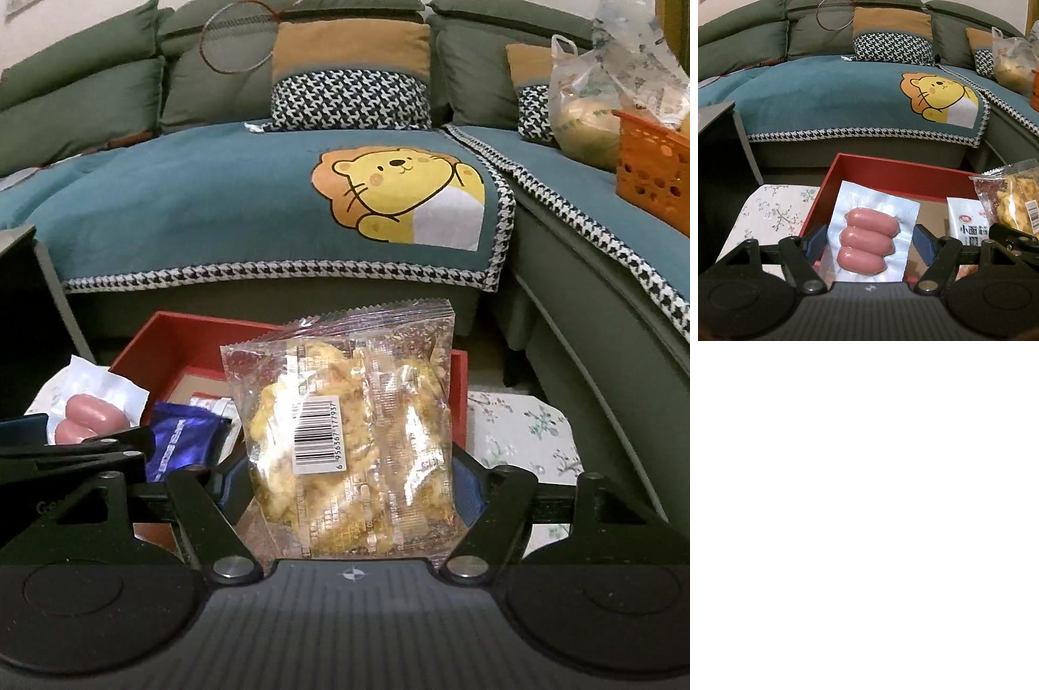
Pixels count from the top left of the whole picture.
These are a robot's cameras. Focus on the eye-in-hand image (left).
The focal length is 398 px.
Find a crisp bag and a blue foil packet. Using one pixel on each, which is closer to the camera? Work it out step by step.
Crisp bag: pixel (348, 440), depth ≈ 11.9 cm
Blue foil packet: pixel (182, 443), depth ≈ 28.4 cm
Compare the depths: 11.9 < 28.4
Closer to the camera: crisp bag
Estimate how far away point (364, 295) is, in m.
0.56
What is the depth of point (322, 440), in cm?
11.9
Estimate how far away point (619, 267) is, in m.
0.32
